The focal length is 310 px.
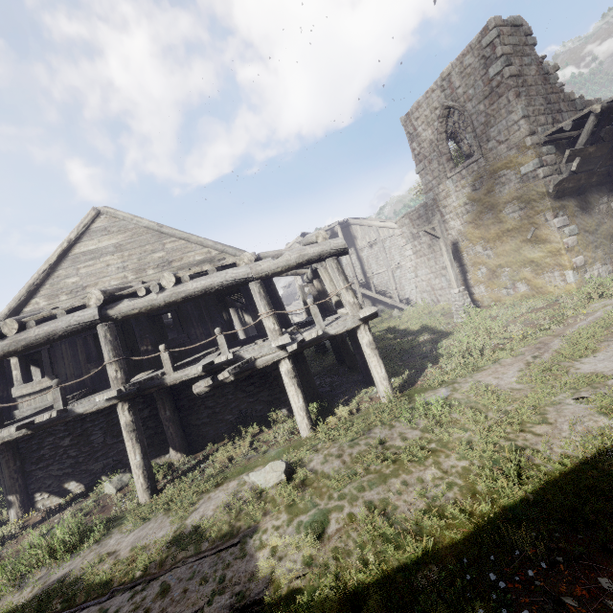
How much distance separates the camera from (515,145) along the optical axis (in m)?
12.6

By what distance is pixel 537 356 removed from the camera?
7.78 m

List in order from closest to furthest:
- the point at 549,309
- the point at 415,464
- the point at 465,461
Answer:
the point at 465,461
the point at 415,464
the point at 549,309

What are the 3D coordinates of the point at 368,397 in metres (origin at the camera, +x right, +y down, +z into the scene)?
(2.02, 2.96, 10.02)

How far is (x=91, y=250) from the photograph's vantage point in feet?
35.0

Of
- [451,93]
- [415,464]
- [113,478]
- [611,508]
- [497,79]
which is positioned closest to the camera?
[611,508]

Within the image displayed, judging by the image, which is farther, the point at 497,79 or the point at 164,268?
the point at 497,79

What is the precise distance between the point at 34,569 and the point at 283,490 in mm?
4747

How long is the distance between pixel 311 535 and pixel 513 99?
633 inches

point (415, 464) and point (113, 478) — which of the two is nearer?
point (415, 464)

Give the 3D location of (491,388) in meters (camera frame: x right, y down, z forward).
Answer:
(4.23, 1.87, 7.00)

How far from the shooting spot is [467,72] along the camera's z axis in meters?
13.4

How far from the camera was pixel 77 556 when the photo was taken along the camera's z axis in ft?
19.3

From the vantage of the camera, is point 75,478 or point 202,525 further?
point 75,478

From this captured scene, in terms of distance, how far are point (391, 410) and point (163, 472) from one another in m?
7.08

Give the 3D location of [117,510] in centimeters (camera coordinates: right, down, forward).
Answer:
(-462, 500, 749)

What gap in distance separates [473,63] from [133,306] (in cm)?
1647

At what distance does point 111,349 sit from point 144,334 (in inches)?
77.3

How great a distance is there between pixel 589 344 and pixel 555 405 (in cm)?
282

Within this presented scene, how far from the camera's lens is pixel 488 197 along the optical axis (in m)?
14.3

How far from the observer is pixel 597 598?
2791 millimetres

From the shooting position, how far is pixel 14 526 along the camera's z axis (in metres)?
8.54

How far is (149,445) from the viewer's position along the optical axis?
32.3 ft
